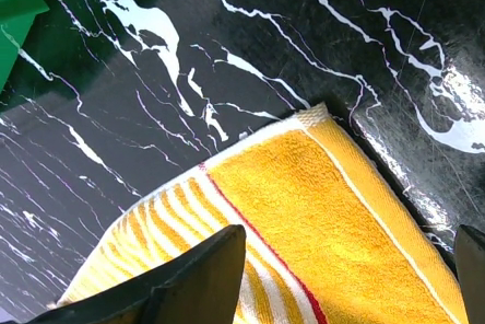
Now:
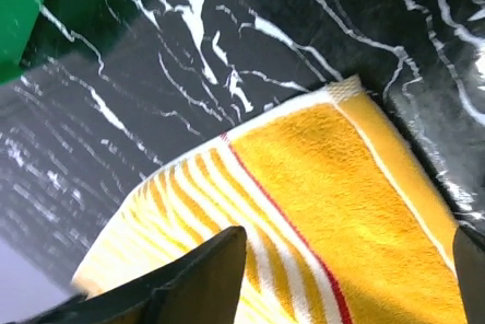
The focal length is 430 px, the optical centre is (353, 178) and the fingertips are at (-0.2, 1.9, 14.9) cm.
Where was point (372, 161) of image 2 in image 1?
[342, 181]
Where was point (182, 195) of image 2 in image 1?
[162, 225]
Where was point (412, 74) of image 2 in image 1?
[373, 100]
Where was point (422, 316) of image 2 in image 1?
out of view
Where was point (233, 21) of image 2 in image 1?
[207, 57]
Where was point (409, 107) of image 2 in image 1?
[372, 130]
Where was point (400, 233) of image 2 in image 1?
[373, 249]
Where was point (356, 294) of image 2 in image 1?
[336, 313]
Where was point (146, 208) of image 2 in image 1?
[126, 241]
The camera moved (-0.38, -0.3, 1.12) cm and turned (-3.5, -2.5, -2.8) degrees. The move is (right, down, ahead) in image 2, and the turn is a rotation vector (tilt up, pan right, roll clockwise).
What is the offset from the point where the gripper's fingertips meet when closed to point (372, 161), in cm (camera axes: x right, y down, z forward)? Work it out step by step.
Same point in image 1: (342, 181)
Lens distortion: small
Without the rotation = (342, 181) rotated by (3.5, 2.5, 2.8) degrees = (361, 155)
Disparity in x = 361 − 372 = -11 px
Pixels from centre = 361 − 353 = 8 px
Depth = (focal length × move right − pixels from centre × move ahead) / disparity = (430 × (-0.38) − 8 × 1.12) / (-11) = (-163.4 − 8.96) / (-11) = -172.36 / (-11) = 15.7 cm
Right of the camera = (x − centre x) × depth / focal length = (372 − 353) × 15.7 / 430 = 0.7 cm
Down from the camera = (y − centre y) × depth / focal length = (161 − 178) × 15.7 / 430 = -0.6 cm
From the fingertips = (right, down, depth) − fingertips = (0.7, -0.6, 15.7) − (-0.2, 1.9, 14.9) = (0.9, -2.5, 0.8) cm
Is that point where the fingertips would close? no
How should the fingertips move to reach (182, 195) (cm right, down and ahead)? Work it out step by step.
Same point in image 1: (162, 225)
Lens distortion: small
Without the rotation = (162, 225) rotated by (3.5, 2.5, 2.8) degrees = (183, 189)
Disparity in y = 189 − 195 = -6 px, too small to triangulate
Depth ≈ 25.4 cm
Right of the camera = (x − centre x) × depth / focal length = (182 − 353) × 25.4 / 430 = -10.1 cm
Down from the camera = (y − centre y) × depth / focal length = (195 − 178) × 25.4 / 430 = 1.0 cm
From the fingertips = (right, down, depth) − fingertips = (-10.1, 1.0, 25.4) − (-0.2, 1.9, 14.9) = (-9.9, -0.9, 10.5) cm
Is that point where the fingertips would close? no
